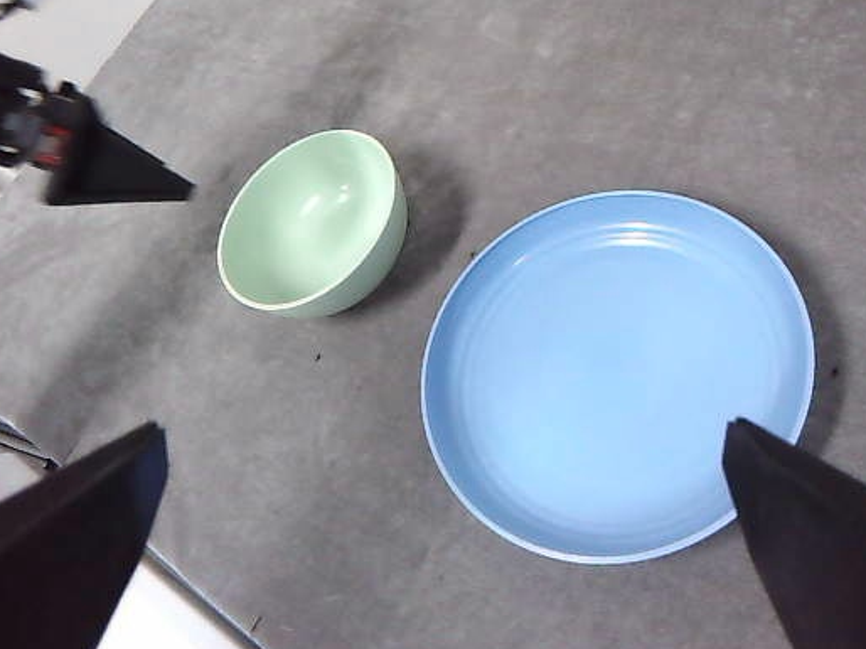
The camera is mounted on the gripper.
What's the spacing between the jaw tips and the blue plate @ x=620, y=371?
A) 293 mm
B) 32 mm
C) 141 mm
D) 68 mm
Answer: A)
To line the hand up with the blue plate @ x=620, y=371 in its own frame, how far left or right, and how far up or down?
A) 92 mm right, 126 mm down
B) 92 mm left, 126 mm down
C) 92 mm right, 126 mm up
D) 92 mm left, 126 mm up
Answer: A)
